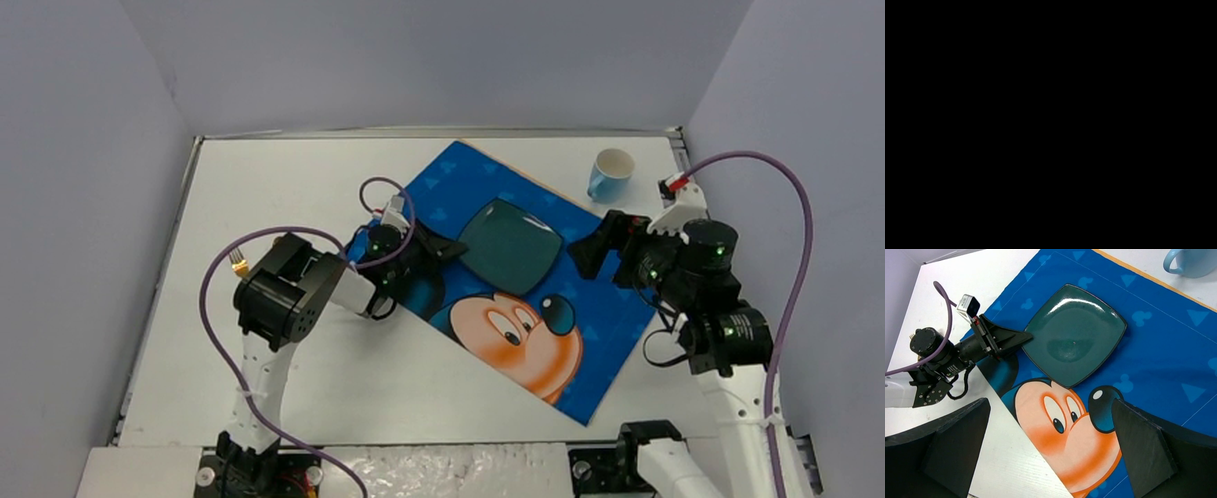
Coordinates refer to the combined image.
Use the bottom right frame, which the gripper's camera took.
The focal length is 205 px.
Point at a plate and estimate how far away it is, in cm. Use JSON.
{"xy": [1074, 334], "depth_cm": 42.8}
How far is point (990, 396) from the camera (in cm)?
50.1
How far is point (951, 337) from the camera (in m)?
0.618
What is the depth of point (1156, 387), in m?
0.356
